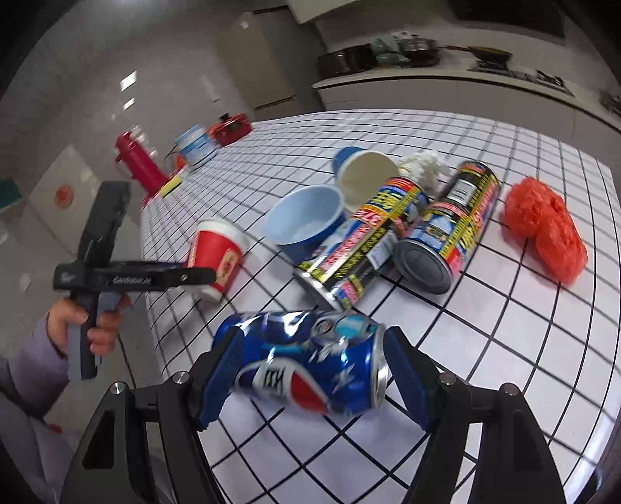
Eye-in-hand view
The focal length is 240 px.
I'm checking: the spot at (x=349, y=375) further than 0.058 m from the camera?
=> yes
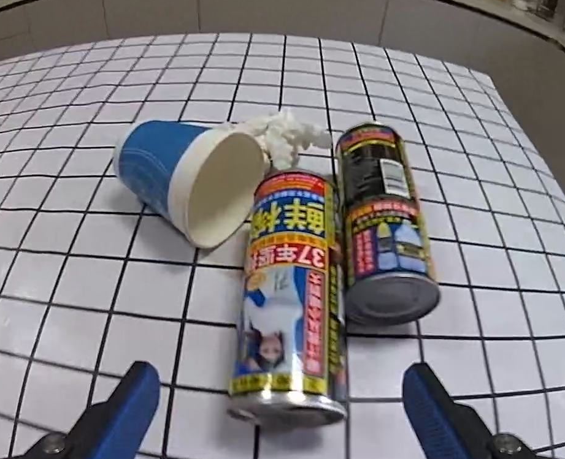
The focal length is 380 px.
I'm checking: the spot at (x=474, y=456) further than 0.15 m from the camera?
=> no
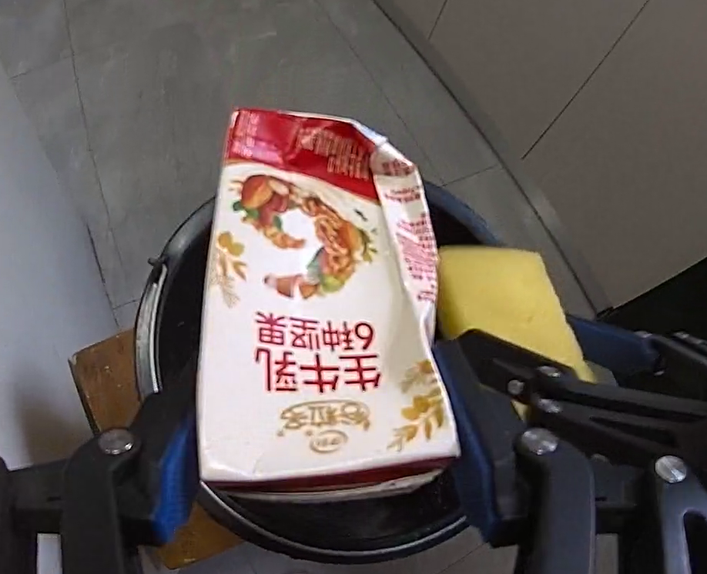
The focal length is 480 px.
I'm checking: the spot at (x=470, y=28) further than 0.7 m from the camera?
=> yes
